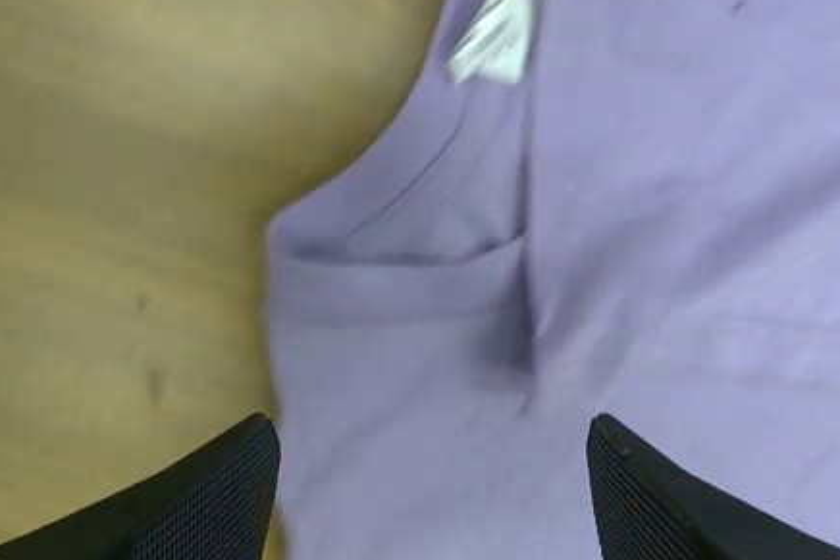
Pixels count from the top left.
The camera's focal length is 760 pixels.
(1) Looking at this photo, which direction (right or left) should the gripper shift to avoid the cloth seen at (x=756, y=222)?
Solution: Left
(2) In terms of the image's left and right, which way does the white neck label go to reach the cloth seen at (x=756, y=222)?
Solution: Right
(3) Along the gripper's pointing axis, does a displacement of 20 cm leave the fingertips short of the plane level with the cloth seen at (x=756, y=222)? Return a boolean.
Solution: False
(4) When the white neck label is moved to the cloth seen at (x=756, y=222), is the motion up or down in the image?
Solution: Down
